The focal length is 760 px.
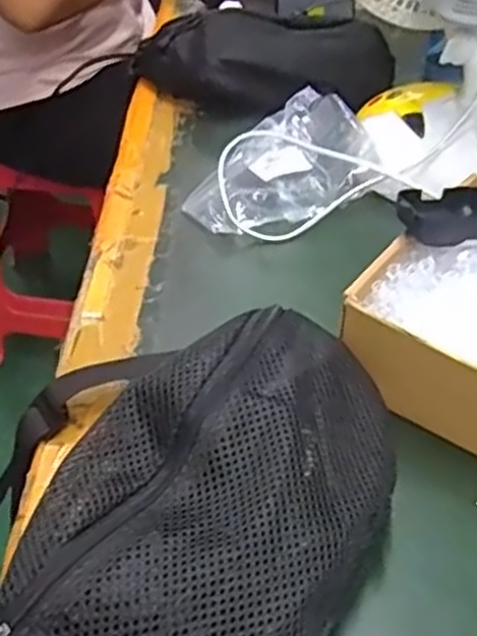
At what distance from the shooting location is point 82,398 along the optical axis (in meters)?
0.454

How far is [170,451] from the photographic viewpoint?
37.0 centimetres

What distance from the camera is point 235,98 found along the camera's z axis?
770mm

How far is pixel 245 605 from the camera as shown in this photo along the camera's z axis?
32.0 cm

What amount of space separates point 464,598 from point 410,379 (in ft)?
0.414

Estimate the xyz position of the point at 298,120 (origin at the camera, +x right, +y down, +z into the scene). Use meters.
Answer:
(0.058, -0.187, 0.726)

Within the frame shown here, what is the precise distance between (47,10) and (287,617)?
802 mm

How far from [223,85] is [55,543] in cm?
55.5

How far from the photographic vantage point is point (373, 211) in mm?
655

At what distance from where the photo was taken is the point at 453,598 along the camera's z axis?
380 millimetres

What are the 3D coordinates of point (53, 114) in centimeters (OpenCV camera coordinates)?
(-26.3, -29.0, 110.8)

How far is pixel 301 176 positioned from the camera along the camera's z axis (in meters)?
0.674

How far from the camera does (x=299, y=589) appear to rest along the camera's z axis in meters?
0.330

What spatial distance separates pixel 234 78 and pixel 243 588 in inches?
22.37

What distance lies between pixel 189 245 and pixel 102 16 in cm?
59.1

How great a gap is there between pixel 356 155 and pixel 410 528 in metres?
0.355

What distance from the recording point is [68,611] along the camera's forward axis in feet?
1.020

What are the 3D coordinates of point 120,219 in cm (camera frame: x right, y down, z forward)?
(-9.7, -8.1, 63.4)
